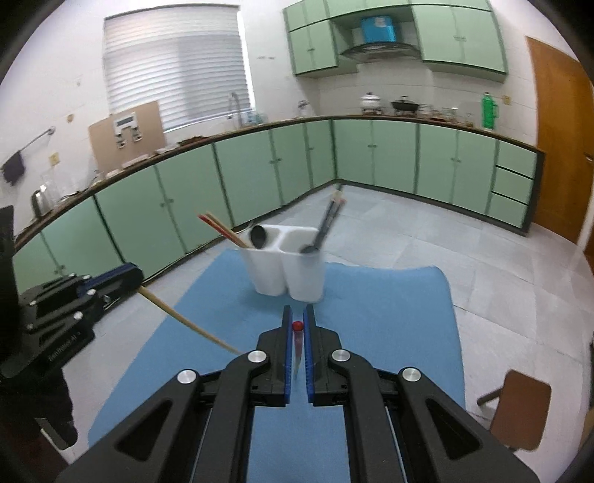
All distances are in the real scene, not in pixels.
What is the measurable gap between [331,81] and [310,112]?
54.9 centimetres

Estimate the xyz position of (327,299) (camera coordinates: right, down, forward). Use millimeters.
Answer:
(58, 91, 429)

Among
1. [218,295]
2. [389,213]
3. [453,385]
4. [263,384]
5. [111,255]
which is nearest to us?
[263,384]

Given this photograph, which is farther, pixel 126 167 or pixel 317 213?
pixel 317 213

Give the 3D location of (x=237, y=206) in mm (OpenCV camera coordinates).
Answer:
(-464, -355, 1697)

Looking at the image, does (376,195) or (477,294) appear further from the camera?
(376,195)

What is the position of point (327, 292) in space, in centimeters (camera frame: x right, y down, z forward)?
(6.0, 8.0, 44.4)

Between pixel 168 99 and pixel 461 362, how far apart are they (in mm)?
2337

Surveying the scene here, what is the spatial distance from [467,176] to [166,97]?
8.745 feet

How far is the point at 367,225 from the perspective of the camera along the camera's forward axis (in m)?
1.655

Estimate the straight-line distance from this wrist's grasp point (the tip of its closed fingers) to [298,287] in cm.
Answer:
27.9

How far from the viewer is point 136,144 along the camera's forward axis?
1142mm

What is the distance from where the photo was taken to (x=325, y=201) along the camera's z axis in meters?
2.126

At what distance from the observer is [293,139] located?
6.098ft

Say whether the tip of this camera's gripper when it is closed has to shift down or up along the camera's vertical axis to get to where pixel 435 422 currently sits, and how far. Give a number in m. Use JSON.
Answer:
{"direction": "down", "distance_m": 0.019}

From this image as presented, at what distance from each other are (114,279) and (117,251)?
1416mm

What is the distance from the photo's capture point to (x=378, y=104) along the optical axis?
1.908 metres

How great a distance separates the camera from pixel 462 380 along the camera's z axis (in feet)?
0.773

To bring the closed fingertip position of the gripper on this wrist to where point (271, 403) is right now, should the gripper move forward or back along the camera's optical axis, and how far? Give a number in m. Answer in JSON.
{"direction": "back", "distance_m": 0.065}

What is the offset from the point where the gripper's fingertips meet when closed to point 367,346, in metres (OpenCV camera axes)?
(0.111, 0.114, 0.200)

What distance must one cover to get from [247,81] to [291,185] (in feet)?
4.205

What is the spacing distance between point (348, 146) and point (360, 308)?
2.226 metres

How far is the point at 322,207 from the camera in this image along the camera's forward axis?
200.7 centimetres

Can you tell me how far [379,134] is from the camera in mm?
1876

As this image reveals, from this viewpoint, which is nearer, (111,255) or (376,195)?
(111,255)

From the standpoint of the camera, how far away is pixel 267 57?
73.13 inches

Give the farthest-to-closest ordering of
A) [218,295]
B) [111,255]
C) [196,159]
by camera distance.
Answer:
[196,159], [111,255], [218,295]
